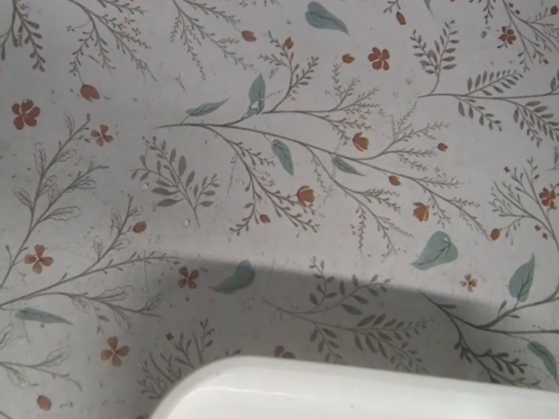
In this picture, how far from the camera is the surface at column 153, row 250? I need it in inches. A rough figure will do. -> 10 inches
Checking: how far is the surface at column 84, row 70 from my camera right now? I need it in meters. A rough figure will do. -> 0.27 meters
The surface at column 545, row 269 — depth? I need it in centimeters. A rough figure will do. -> 36 centimeters
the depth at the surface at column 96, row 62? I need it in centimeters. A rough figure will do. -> 27 centimeters
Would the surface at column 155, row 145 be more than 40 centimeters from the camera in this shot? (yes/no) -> No
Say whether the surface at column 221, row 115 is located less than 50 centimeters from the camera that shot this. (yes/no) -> Yes
